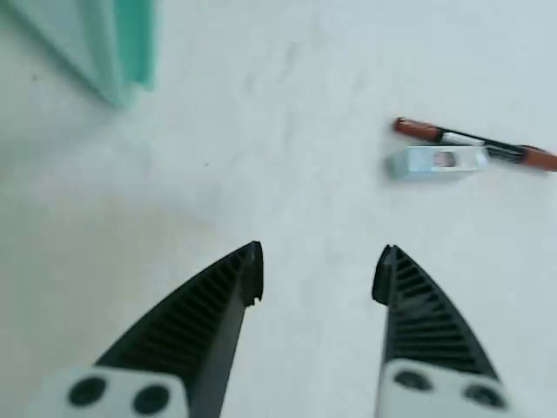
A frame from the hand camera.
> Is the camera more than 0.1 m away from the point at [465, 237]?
Yes.
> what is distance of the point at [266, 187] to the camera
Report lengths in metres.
About 0.204 m.
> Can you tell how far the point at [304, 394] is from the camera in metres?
About 0.188 m.
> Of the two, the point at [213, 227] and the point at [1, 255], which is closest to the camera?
The point at [1, 255].
